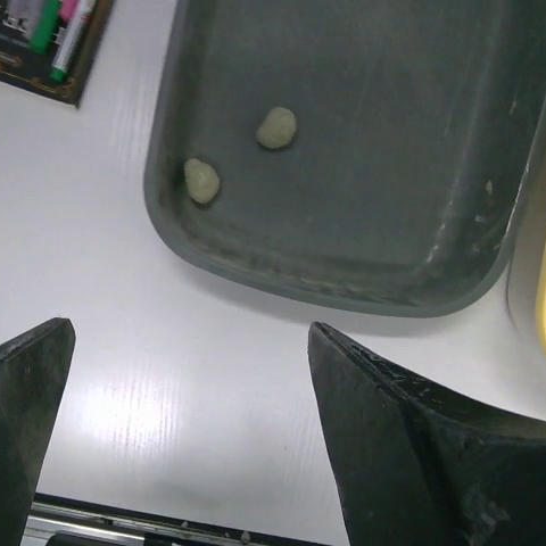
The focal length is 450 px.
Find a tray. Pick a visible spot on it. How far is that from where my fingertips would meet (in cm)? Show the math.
Where the fingertips would meet: at (210, 332), depth ≈ 14.9 cm
Tray: at (386, 211), depth ≈ 35.9 cm
Ahead = object depth - fingertip depth = 35.9 - 14.9 = 21.0 cm
Right of the fingertips ≈ 14.4 cm
Down from the fingertips ≈ -7.1 cm
Distance = sqrt(ahead^2 + right^2 + down^2) = sqrt(21.0^2 + 14.4^2 + (-7.1)^2) = 26.4 cm
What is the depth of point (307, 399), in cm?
36.9
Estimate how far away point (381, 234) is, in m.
0.360
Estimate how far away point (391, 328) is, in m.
0.365
